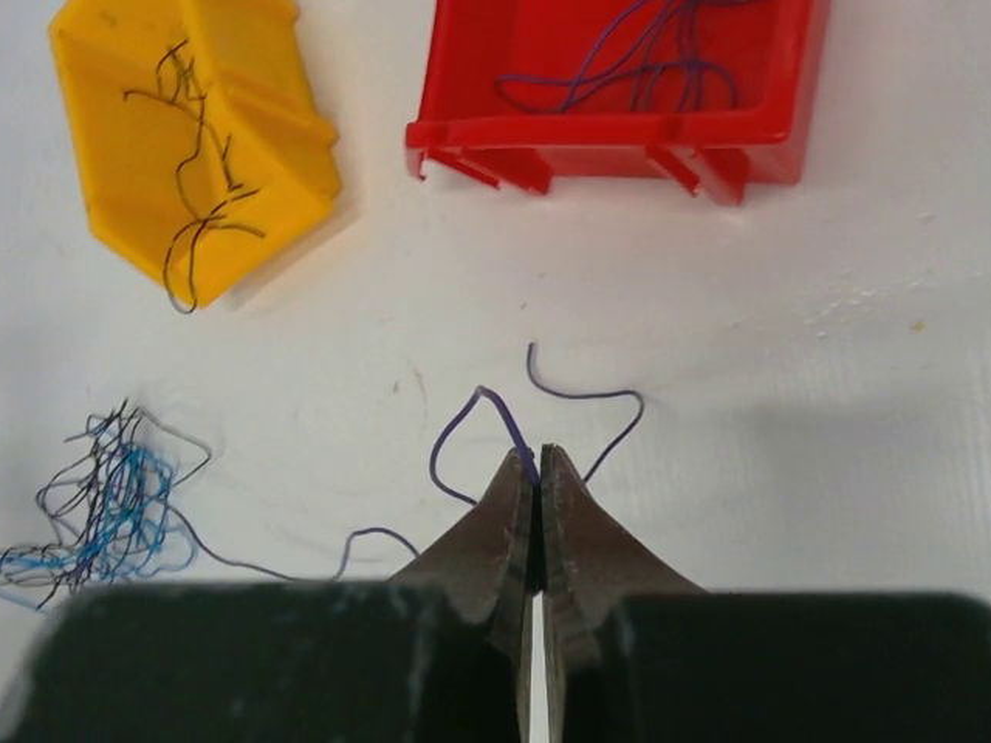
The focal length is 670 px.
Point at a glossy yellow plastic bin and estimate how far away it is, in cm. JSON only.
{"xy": [254, 143], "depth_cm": 31.8}
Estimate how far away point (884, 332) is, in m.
0.242
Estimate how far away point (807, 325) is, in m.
0.255
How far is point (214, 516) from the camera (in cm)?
42.6
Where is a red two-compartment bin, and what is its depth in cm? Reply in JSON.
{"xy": [573, 92], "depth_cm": 30.3}
